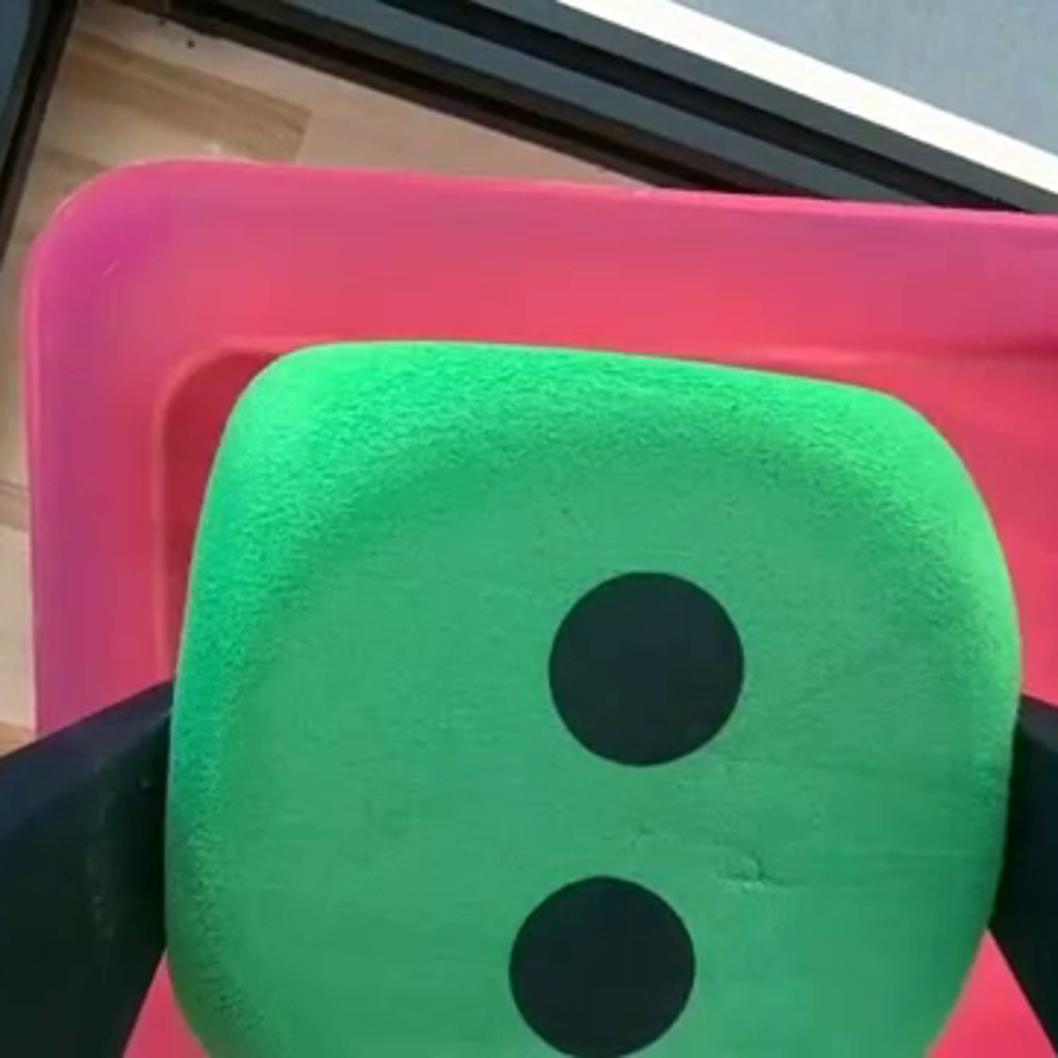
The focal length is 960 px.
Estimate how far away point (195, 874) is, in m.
0.081
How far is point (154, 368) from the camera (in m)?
0.179
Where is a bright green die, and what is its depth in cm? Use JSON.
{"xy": [589, 733], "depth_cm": 8.2}
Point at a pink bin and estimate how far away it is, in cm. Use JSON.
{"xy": [718, 295], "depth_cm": 18.2}
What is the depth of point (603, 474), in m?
0.080
